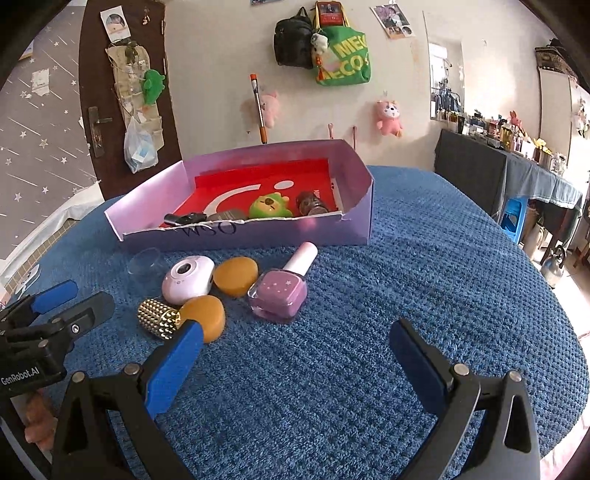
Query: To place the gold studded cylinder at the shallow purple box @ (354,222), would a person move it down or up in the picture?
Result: up
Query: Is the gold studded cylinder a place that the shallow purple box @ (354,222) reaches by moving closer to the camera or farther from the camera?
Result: closer
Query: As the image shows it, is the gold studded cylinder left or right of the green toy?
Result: left
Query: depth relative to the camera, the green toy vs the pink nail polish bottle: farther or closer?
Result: farther
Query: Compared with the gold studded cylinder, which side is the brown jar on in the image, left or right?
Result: right
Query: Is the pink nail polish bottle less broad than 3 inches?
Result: yes
